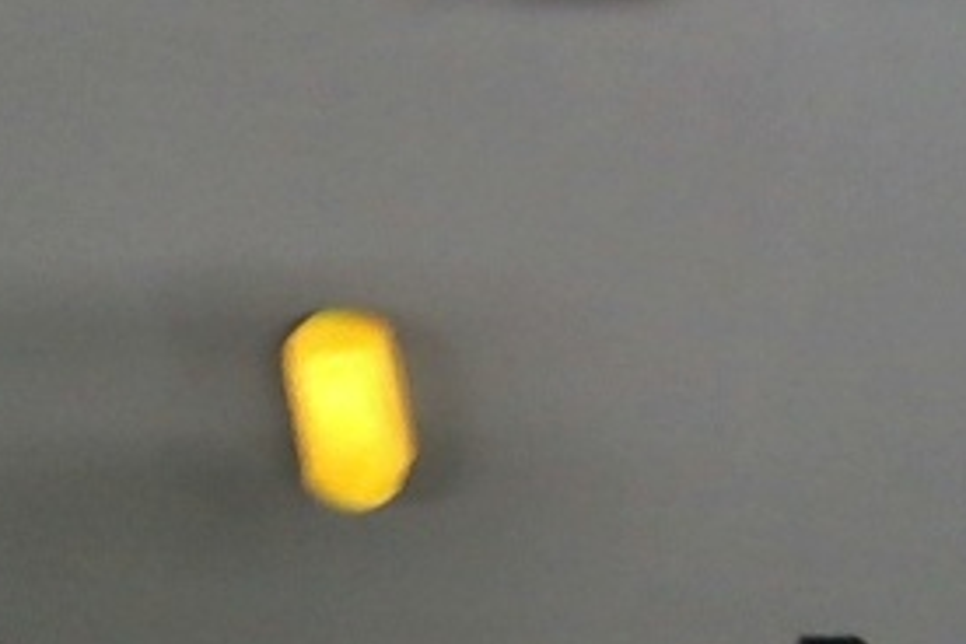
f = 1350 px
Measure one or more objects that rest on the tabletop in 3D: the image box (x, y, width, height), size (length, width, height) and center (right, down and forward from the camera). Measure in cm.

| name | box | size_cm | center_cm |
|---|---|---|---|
| yellow capsule-shaped object | [284, 308, 132, 206] | [8.0, 4.6, 4.3] | [-5.3, 3.4, 55.5] |

